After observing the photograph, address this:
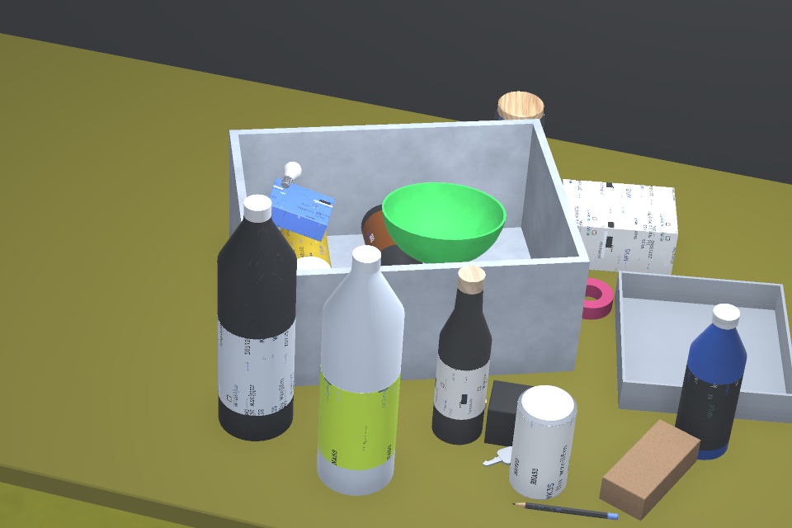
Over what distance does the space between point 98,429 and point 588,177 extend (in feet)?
2.699

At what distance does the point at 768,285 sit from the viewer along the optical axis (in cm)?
244.5

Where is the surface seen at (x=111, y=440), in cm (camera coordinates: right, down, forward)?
(-32.8, 20.3, 222.2)

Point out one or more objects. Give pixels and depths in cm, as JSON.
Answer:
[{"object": "key", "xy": [501, 457], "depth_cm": 222.8}, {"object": "box", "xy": [649, 469], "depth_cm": 217.9}]

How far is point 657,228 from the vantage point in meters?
2.480

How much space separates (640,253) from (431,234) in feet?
0.917

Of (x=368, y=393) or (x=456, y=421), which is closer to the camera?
(x=368, y=393)

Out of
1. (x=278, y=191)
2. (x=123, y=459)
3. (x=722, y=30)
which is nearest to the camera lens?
(x=123, y=459)

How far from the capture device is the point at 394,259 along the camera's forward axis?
2.390 meters

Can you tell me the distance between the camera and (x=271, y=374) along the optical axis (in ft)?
7.136

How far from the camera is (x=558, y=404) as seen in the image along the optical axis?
83.75 inches

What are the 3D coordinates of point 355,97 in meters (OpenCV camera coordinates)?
(-0.059, -0.247, 2.858)

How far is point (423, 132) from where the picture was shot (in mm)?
2463

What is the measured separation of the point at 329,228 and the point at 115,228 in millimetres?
282

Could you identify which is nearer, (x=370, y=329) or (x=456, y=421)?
(x=370, y=329)

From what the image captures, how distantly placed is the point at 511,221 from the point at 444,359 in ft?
1.436

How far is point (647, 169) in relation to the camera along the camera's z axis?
2.708m

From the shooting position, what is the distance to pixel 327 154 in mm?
2463
